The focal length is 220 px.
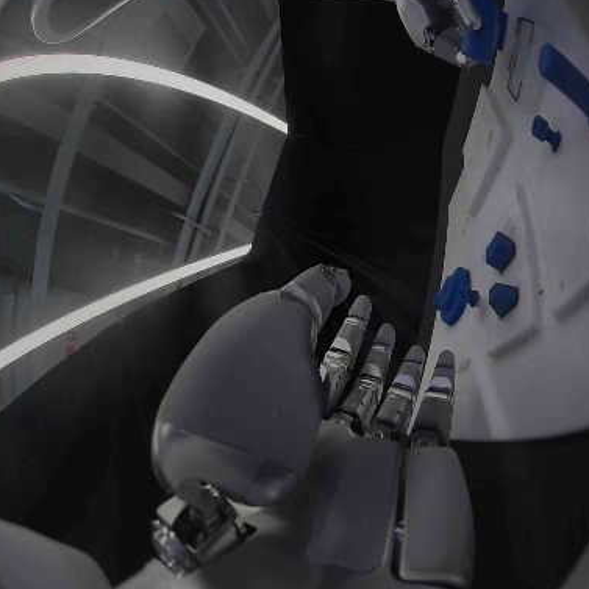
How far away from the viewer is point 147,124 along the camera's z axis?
162.6 cm

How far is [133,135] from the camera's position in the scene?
5.129 feet

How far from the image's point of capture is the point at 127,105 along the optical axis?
137.6 centimetres

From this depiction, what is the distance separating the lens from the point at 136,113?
148.7 cm

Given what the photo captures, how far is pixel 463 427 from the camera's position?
11.5cm

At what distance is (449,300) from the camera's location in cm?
19.1

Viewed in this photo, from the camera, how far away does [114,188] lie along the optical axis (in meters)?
1.64

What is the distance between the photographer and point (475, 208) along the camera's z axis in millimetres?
185
